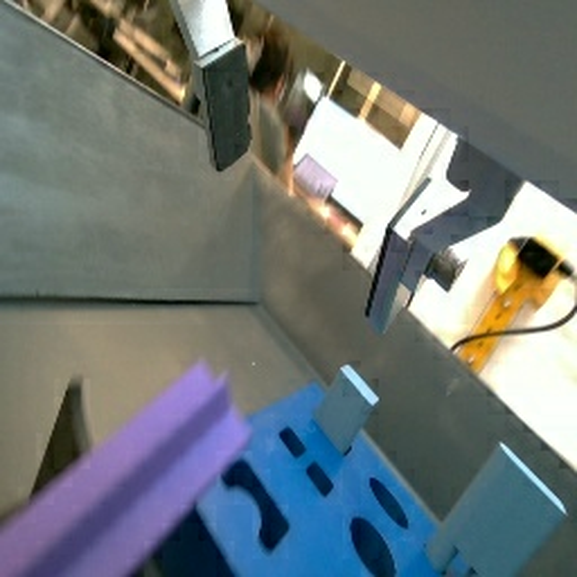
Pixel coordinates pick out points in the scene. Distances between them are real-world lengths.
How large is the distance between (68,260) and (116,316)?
2.41 inches

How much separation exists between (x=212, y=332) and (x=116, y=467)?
1.056ft

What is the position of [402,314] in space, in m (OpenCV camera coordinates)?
(0.182, 0.030, 0.532)

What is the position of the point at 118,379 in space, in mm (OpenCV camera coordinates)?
(-146, 61, 312)

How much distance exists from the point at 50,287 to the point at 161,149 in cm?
20.3

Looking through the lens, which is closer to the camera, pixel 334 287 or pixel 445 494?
pixel 445 494

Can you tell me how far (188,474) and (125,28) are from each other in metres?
2.80

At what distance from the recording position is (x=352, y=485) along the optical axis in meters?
0.32

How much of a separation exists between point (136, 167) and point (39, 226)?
0.430 feet

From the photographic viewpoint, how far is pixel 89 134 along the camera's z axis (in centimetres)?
37.6

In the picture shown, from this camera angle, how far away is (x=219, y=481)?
0.23m

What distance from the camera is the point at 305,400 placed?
1.230 feet

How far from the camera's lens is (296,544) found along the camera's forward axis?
0.764 ft

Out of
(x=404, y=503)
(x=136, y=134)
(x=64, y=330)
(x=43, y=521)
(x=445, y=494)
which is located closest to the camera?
(x=43, y=521)

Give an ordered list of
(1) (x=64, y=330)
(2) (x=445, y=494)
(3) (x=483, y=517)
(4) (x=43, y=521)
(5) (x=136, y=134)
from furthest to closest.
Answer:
(2) (x=445, y=494) → (5) (x=136, y=134) → (1) (x=64, y=330) → (3) (x=483, y=517) → (4) (x=43, y=521)

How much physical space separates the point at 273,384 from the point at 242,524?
0.816 ft

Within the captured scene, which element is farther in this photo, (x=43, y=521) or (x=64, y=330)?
(x=64, y=330)

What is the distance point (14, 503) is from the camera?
20.2 centimetres

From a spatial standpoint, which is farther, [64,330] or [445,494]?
[445,494]

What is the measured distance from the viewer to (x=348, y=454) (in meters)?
0.35

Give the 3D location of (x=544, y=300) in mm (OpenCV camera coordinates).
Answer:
(376, 13, 499)

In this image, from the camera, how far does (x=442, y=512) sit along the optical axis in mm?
473

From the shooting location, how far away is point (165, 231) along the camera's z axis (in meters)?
0.45
